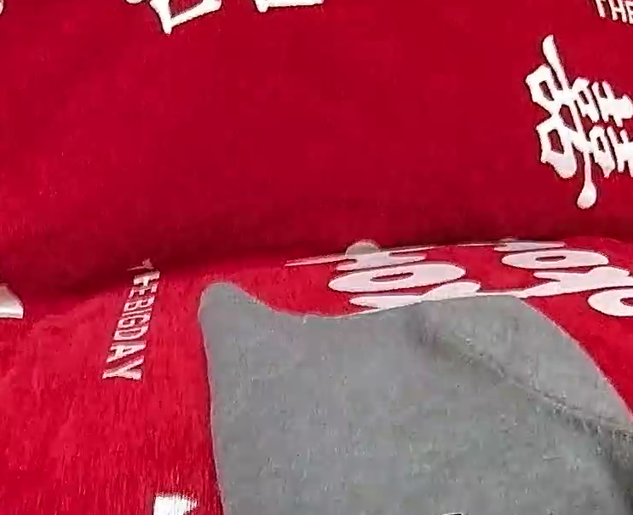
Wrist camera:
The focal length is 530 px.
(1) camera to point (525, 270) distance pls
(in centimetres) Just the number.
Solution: 52.9
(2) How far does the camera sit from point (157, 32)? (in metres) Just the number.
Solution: 0.559
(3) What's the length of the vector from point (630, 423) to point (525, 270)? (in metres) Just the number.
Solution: 0.340
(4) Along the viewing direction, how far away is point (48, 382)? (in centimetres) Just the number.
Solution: 37.9
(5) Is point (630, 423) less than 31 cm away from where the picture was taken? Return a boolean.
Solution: True
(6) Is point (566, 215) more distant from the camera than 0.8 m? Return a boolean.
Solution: False
